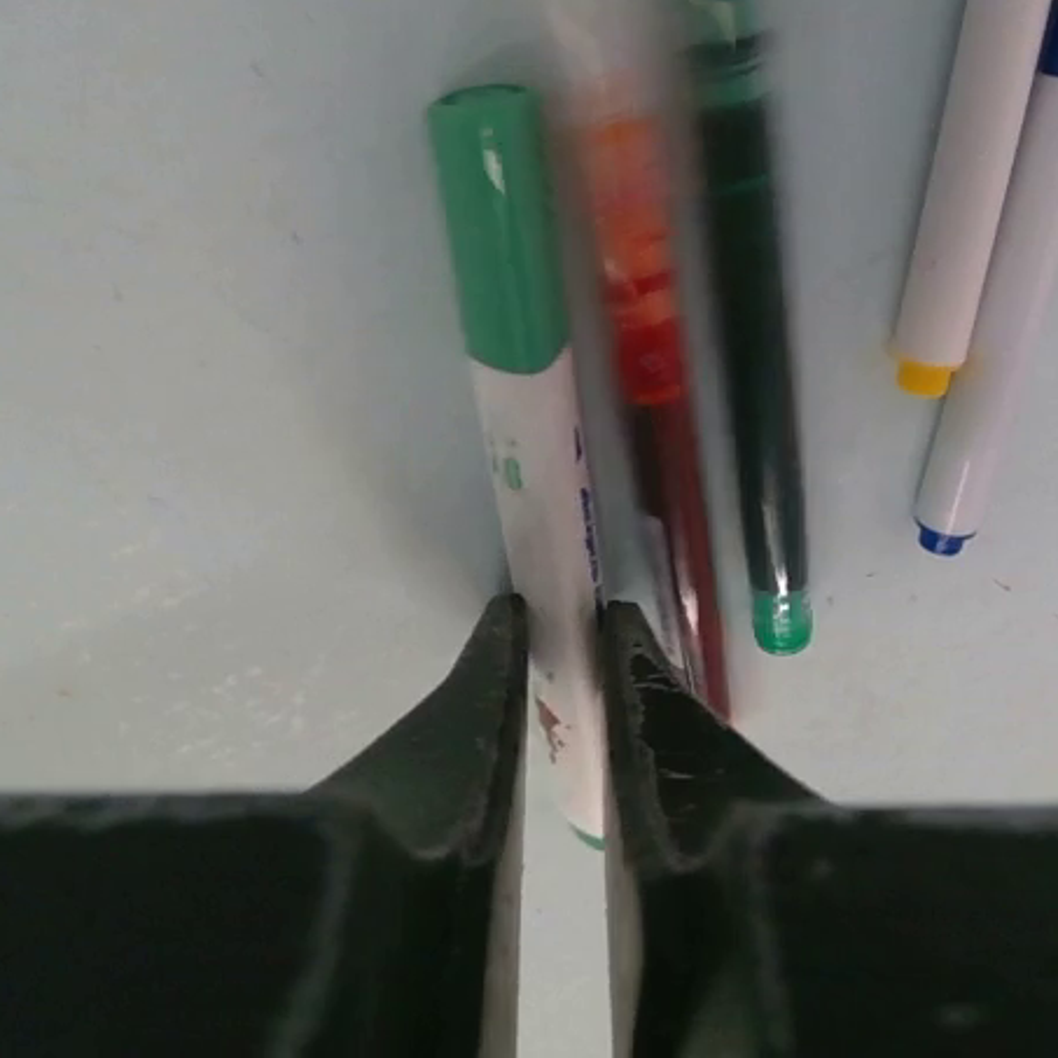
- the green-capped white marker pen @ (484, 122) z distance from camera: 10 cm.
